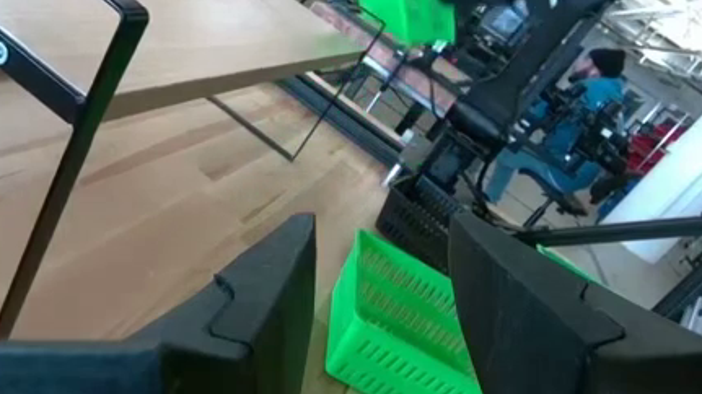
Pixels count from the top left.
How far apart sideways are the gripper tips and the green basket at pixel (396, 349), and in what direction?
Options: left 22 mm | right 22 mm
right 22 mm
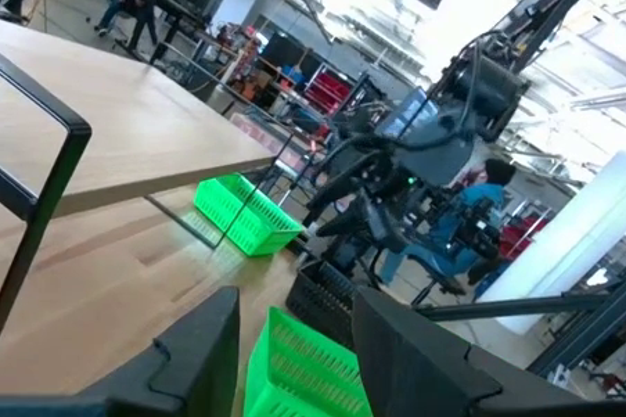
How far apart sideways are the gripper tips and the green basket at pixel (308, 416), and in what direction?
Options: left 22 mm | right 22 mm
right 22 mm
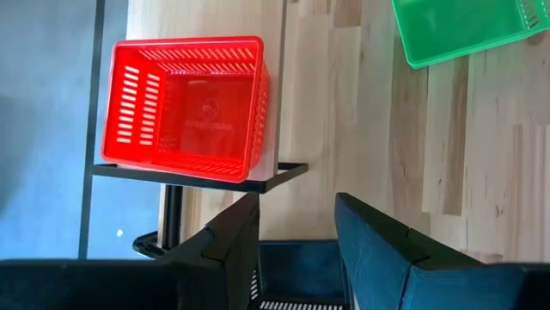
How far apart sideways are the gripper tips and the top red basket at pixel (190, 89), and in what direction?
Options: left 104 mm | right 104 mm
left 104 mm
